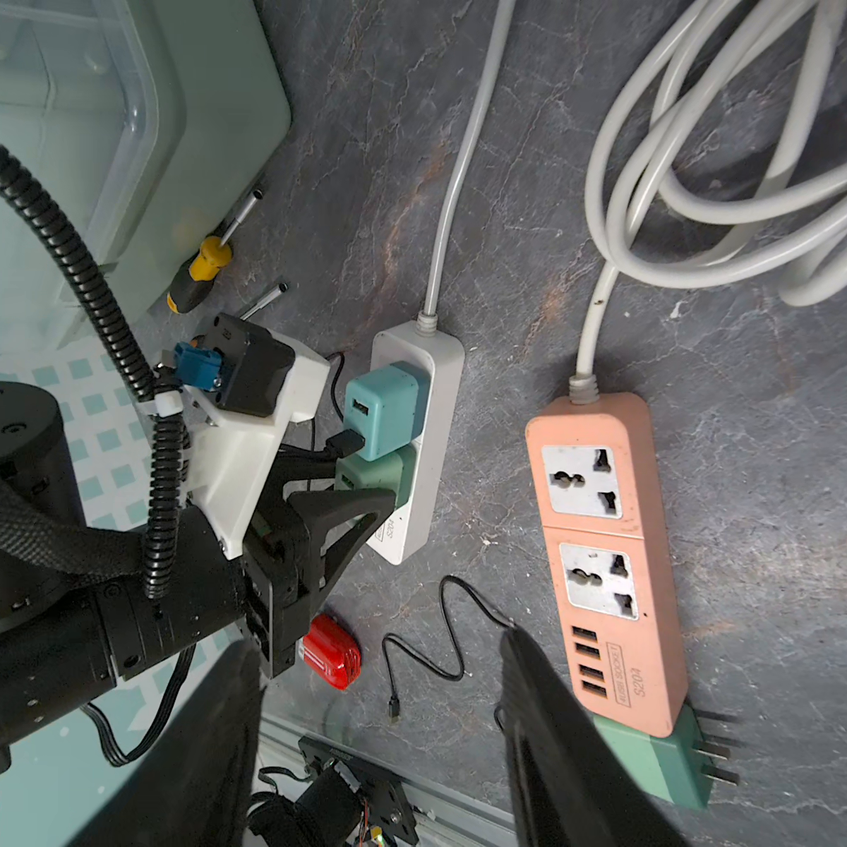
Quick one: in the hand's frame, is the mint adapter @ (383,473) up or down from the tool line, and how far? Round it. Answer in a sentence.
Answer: For the arm to point straight at the mint adapter @ (383,473), its up/down shift in the gripper's own frame is 0.07 m down.
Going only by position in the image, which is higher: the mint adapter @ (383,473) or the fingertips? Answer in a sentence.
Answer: In the image, the mint adapter @ (383,473) appears higher than the fingertips.
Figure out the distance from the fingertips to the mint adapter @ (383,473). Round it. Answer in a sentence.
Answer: Measured at the fingertips, my distance to the mint adapter @ (383,473) is 0.19 m.
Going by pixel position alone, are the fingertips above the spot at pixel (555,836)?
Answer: Yes.
